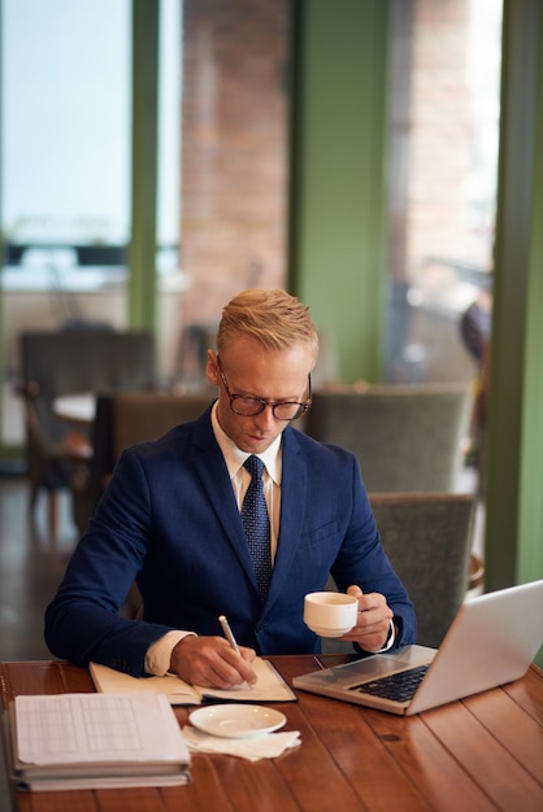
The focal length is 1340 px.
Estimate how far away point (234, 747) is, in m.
1.966
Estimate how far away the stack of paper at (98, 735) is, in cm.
187.0
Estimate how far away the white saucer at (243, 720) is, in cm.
203.5
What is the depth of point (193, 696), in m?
2.182
